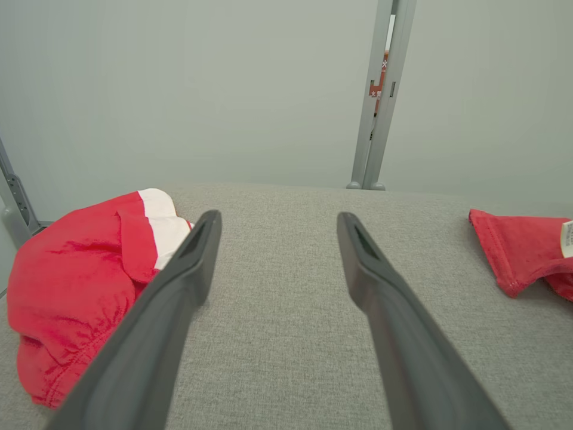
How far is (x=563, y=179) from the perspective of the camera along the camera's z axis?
802mm

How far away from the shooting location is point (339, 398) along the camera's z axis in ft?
0.657

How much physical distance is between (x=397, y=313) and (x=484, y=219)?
329 millimetres

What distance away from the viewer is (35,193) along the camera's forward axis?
0.814 metres

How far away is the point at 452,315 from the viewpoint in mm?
258

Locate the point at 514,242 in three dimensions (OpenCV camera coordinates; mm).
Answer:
(224, 27, 294)

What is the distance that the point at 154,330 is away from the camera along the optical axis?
0.209ft

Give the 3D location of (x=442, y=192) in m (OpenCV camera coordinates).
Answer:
(0.428, -0.064, 0.822)

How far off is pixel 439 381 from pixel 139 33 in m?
0.797

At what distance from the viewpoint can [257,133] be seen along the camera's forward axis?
0.739m

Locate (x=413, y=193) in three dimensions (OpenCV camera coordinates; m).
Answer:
(0.202, -0.034, 0.476)

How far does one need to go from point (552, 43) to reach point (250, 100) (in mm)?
688

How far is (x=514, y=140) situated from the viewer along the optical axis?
2.455 feet

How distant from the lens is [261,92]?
68.9 centimetres

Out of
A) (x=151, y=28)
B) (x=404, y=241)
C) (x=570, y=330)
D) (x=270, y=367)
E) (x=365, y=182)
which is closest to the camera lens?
(x=270, y=367)

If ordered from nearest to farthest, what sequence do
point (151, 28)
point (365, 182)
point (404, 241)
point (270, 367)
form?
point (270, 367), point (404, 241), point (151, 28), point (365, 182)

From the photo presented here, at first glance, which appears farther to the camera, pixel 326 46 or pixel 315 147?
pixel 315 147

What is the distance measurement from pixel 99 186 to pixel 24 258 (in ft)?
2.096

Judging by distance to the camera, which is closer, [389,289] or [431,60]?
[389,289]

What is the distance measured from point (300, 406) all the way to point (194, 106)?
2.245 ft

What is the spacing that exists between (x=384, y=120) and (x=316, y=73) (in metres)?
0.205

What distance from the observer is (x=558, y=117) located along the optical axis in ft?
2.356
